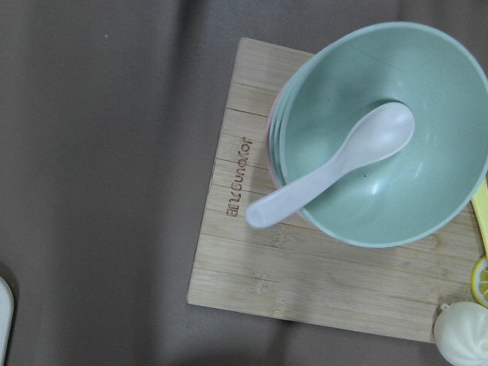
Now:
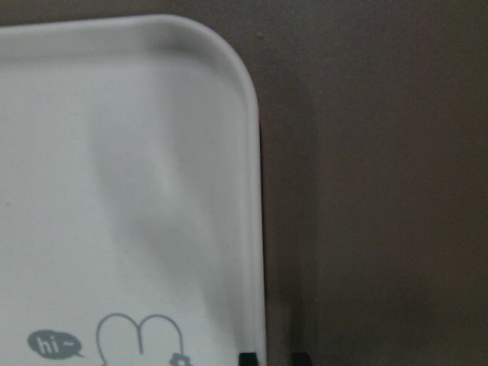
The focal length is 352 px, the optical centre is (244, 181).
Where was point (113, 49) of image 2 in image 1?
out of view
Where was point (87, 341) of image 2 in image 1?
out of view
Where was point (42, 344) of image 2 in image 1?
out of view
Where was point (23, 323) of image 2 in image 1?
out of view
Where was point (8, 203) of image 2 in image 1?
out of view
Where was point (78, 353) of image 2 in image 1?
out of view
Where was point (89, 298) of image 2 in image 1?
out of view
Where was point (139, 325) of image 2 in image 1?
out of view
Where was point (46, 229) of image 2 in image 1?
out of view
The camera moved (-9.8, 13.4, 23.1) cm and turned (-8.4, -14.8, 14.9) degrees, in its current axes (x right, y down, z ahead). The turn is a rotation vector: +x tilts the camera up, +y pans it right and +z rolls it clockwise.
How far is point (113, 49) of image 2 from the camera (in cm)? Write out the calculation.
In image 1: out of view, so can't triangulate
Depth ≈ 13.6 cm
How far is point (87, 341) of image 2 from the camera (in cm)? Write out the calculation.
In image 1: out of view, so can't triangulate
Depth ≈ 16.1 cm
